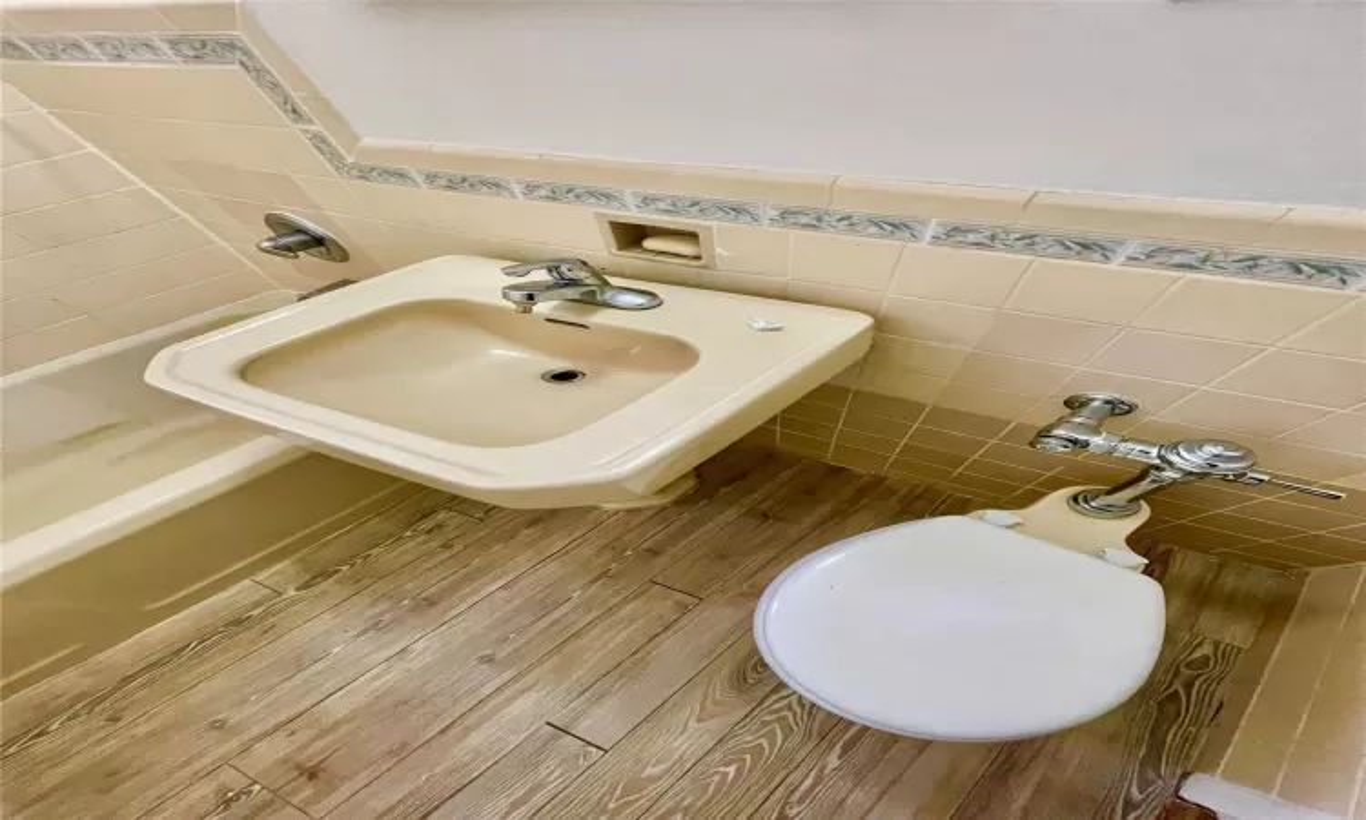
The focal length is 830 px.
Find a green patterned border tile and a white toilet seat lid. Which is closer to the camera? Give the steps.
Green patterned border tile: pixel (1028, 241), depth: about 63.1 cm
White toilet seat lid: pixel (962, 633), depth: about 72.0 cm
Compare the depths: 63.1 < 72.0
Answer: green patterned border tile
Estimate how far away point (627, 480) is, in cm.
59.7
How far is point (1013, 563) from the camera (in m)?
0.768
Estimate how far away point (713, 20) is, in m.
0.597
